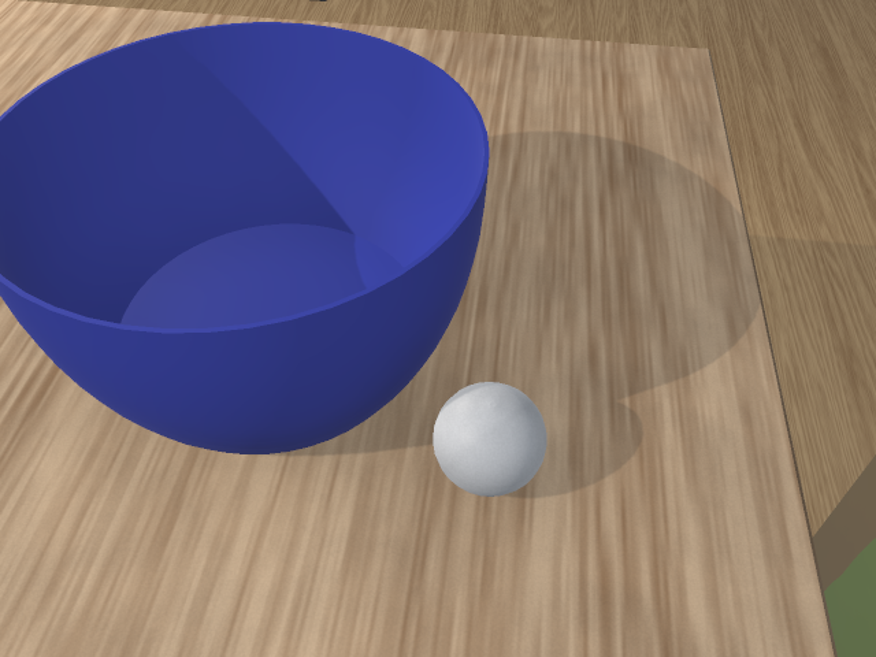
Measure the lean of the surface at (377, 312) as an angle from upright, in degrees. about 1°
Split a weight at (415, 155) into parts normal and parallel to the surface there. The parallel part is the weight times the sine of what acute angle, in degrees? about 79°
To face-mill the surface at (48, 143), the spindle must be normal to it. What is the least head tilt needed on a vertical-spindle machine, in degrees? about 87°
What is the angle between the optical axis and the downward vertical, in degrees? about 42°
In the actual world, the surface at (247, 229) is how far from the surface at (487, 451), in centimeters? about 17.8 centimeters
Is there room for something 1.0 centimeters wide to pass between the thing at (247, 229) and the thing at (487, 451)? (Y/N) Y
